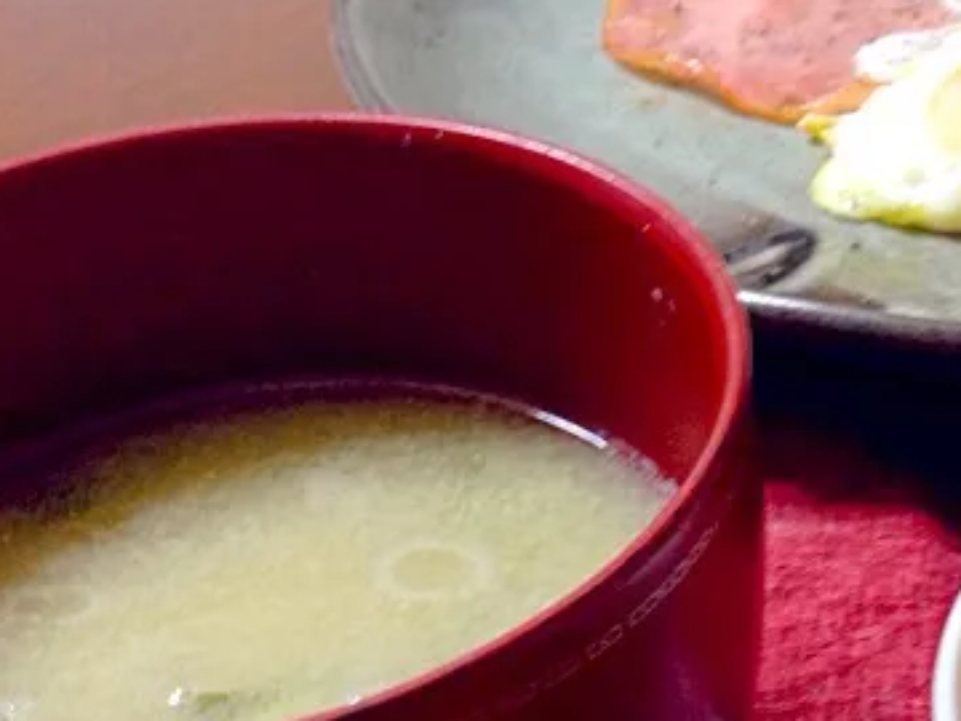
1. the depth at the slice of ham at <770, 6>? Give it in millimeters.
Roughly 552 mm from the viewpoint.
